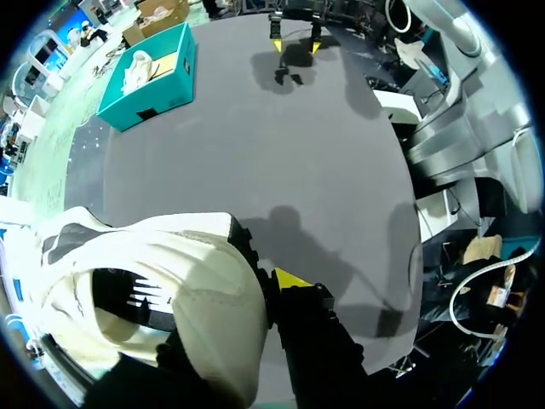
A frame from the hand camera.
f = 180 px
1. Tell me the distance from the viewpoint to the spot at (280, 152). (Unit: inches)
17.1 in.
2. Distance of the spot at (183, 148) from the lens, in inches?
17.1 in.
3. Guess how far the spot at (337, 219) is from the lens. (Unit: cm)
41.2 cm.
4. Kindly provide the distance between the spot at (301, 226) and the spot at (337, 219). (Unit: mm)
93 mm.
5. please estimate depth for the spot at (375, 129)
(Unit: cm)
44.5 cm.
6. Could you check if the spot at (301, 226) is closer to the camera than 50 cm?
Yep.
